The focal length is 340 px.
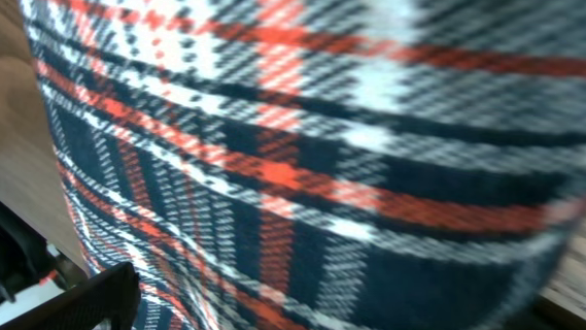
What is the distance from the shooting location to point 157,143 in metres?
0.07

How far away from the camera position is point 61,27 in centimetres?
6.7

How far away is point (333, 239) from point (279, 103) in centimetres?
2.2

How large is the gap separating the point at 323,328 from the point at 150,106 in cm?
5.2

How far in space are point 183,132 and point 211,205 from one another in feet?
0.05

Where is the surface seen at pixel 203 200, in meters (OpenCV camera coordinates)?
(-0.017, 0.007, 0.064)

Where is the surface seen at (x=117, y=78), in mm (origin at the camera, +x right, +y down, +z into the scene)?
(-33, -16, 64)

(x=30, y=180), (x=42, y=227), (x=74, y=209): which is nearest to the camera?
(x=74, y=209)

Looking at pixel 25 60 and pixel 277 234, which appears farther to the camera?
pixel 25 60

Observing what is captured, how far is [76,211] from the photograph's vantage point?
118 mm

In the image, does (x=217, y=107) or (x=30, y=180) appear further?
(x=30, y=180)

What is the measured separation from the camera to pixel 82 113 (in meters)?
0.08

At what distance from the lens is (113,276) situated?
0.09m

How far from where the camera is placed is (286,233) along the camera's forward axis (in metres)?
0.06

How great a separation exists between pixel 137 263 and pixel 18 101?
0.642ft

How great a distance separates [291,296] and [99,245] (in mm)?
84

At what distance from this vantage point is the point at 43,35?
76 mm

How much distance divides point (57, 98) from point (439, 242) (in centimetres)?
9.4

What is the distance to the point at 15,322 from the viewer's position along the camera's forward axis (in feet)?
0.21

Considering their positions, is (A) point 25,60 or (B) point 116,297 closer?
(B) point 116,297

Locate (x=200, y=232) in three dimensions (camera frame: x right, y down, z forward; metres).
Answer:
(-0.019, 0.014, 0.071)

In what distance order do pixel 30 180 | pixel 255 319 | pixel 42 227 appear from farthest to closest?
pixel 42 227 → pixel 30 180 → pixel 255 319

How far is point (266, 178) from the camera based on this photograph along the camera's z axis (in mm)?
52
